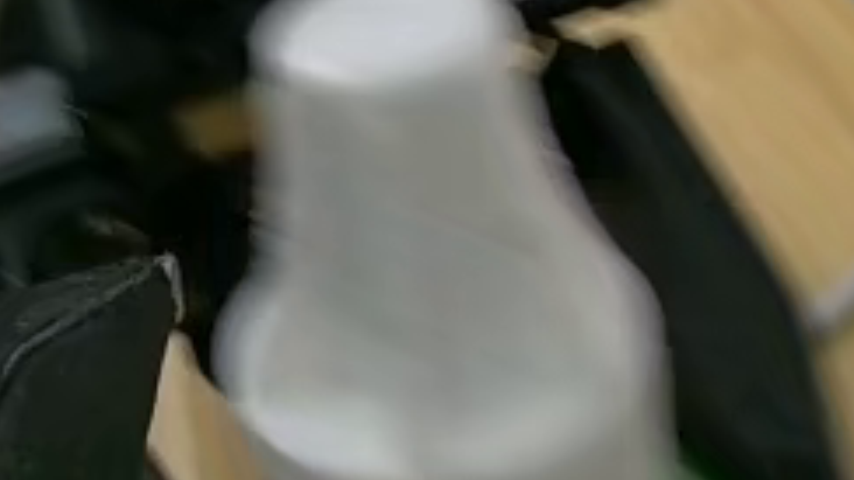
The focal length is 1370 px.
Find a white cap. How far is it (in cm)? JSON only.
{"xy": [439, 345], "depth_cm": 8.3}
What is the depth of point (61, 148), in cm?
12.6
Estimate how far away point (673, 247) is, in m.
0.130
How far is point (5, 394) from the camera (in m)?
0.075
